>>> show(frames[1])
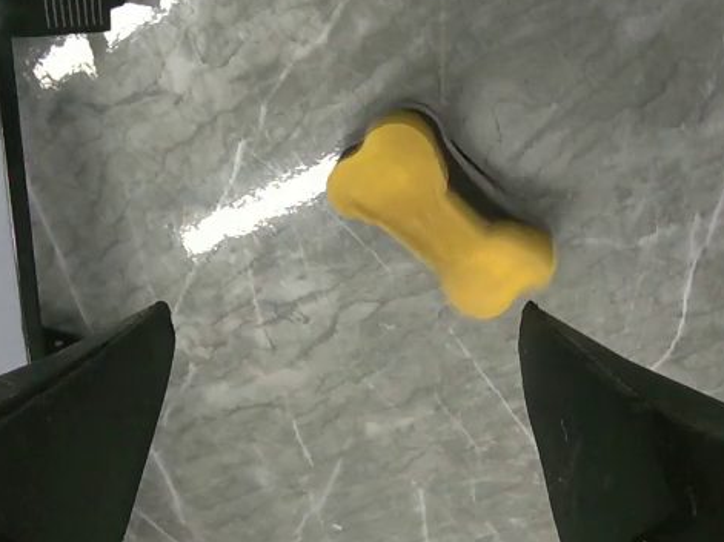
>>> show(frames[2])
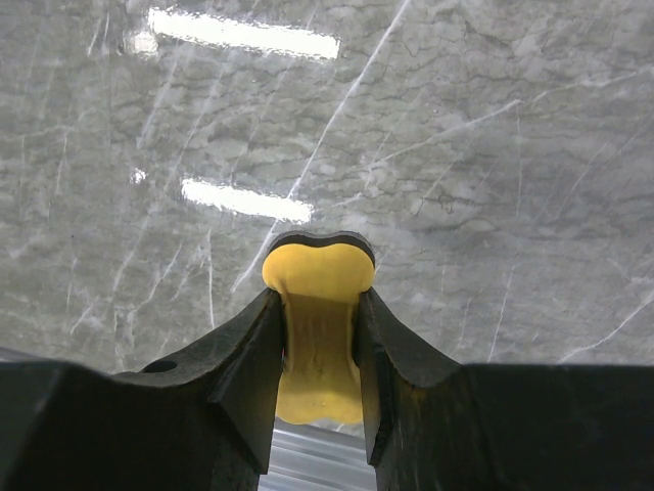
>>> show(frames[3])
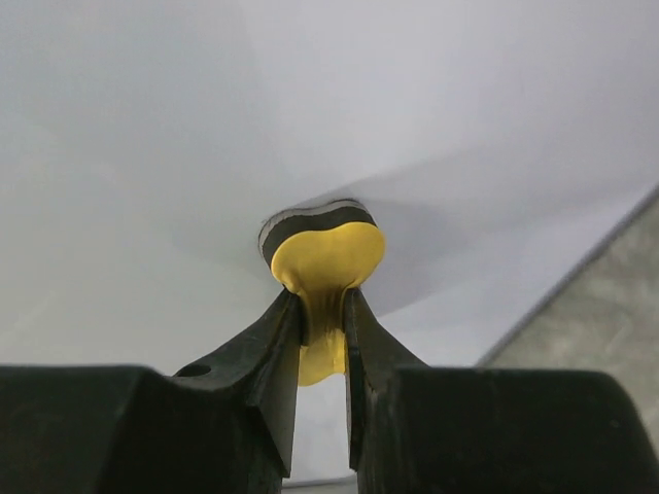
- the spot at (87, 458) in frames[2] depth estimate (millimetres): 30
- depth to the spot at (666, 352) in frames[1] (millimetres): 224
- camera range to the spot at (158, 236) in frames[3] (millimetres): 138
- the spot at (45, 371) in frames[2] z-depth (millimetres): 35
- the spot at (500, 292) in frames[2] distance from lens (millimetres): 267
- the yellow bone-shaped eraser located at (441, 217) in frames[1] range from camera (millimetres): 180
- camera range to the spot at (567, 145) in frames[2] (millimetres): 234
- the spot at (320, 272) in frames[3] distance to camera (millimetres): 130
